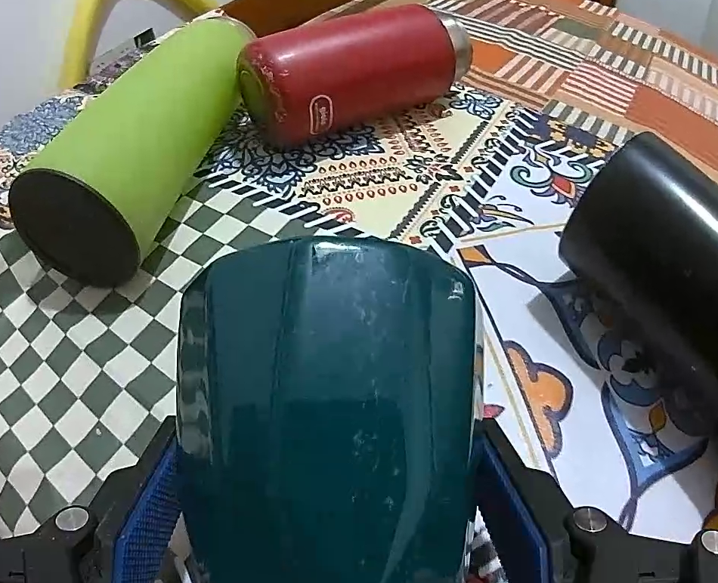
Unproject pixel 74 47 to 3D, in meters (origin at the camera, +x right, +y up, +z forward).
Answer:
(-0.688, 0.618, 0.884)

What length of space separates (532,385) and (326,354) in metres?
0.094

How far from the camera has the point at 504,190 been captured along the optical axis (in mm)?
208

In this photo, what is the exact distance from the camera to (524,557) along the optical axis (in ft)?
0.230

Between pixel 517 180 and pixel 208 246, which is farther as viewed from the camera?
pixel 517 180

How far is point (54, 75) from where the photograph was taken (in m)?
0.893

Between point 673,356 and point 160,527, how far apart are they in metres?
0.150

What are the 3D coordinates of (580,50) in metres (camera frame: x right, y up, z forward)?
(0.413, 0.444, 0.708)

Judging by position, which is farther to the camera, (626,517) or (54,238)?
(54,238)

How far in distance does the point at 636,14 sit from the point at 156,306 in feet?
6.792

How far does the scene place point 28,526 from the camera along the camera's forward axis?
4.50 inches

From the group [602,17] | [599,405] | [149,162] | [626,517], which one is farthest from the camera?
[602,17]

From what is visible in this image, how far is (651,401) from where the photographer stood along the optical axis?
139 millimetres

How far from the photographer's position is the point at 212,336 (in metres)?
0.085

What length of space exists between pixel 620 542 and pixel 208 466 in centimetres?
7.6

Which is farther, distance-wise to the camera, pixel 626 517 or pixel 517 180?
pixel 517 180

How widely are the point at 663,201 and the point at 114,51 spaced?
51.86 inches

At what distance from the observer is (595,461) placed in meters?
0.128

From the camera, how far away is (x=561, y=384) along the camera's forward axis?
0.145 m

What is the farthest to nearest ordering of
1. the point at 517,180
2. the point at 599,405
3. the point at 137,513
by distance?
the point at 517,180
the point at 599,405
the point at 137,513

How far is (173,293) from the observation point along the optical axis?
0.577 ft

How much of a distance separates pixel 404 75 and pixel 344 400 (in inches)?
7.54

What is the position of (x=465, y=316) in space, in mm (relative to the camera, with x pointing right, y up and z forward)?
(21, -5, 92)
